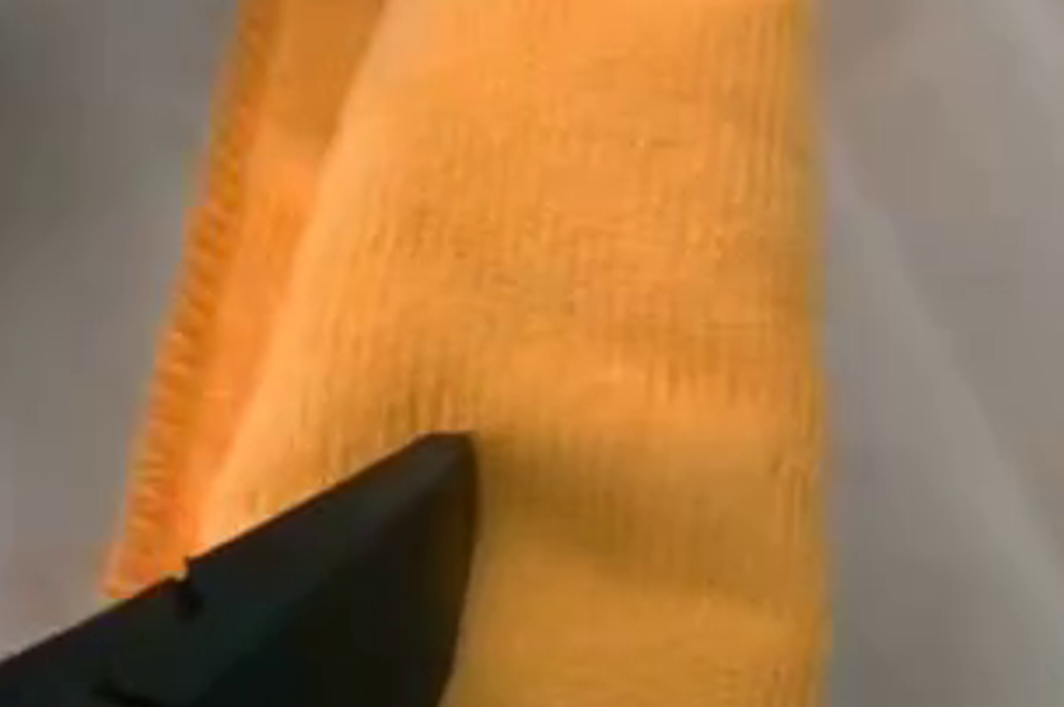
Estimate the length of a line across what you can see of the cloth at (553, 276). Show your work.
Real span: about 7.3 cm
Edge pixels: (187, 276), (813, 276)
Apparent span = 813 - 187 = 626 px
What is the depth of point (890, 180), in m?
0.157
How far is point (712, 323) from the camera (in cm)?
11.4
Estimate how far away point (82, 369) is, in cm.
13.3
